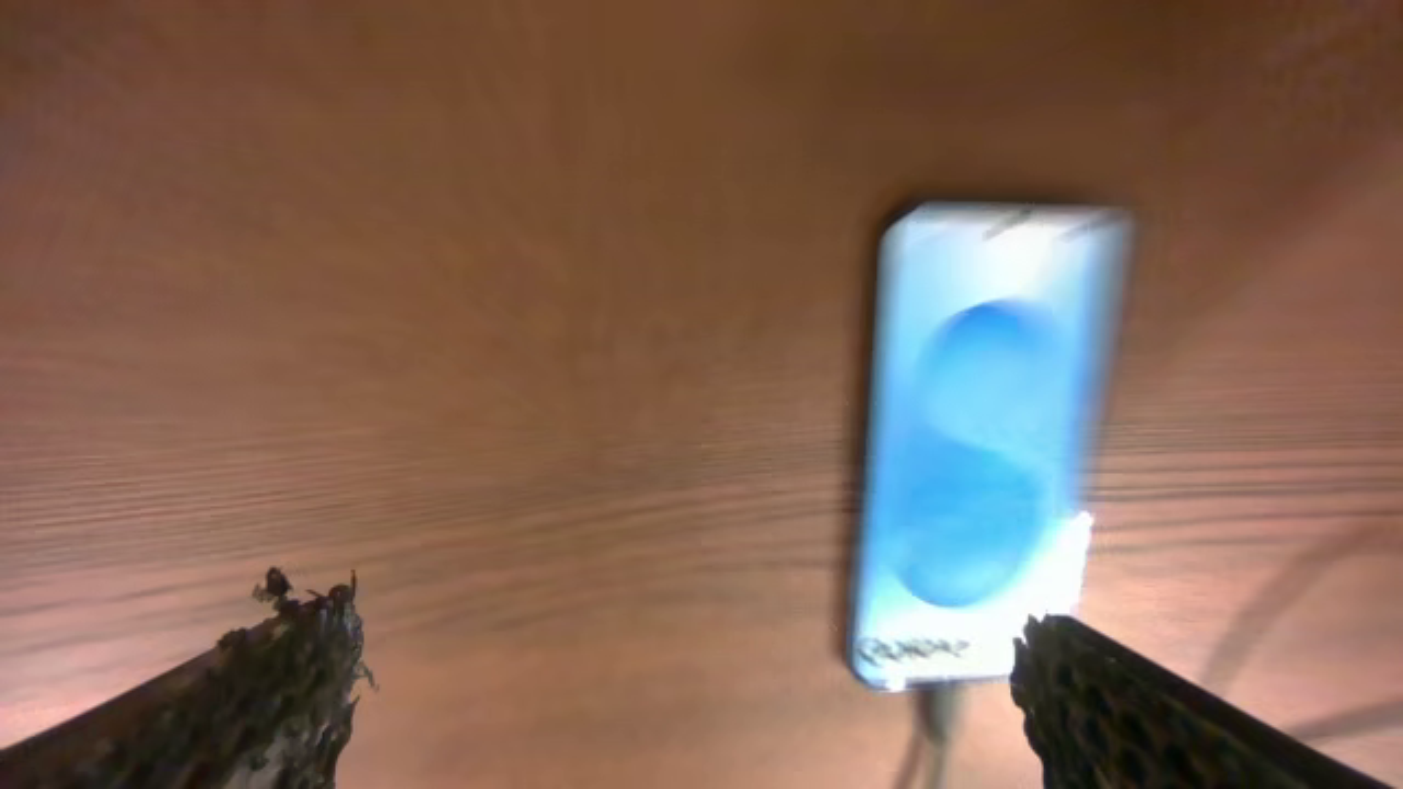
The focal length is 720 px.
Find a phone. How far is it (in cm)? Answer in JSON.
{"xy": [1000, 277], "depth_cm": 22.2}
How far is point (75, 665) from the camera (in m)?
0.203
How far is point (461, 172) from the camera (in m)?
0.195
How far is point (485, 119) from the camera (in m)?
0.194
